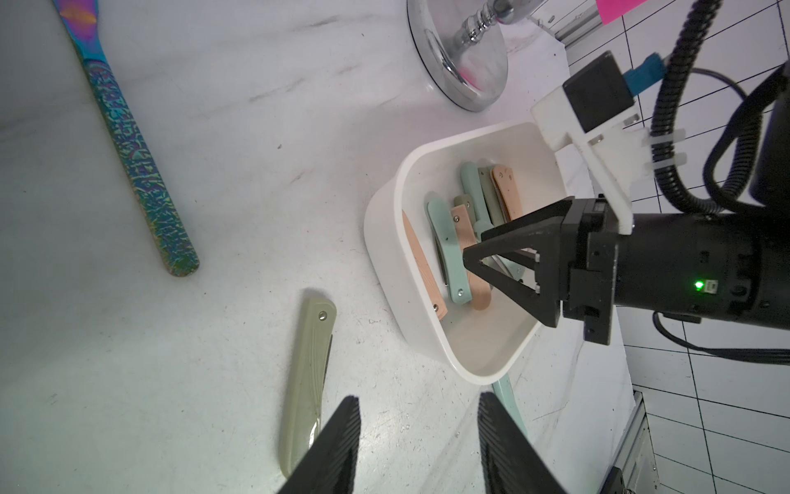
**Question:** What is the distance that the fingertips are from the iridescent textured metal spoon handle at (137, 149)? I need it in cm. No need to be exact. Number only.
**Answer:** 17

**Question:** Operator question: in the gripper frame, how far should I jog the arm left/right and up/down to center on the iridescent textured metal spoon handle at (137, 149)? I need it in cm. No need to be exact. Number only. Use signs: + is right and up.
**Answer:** (-14, 7)

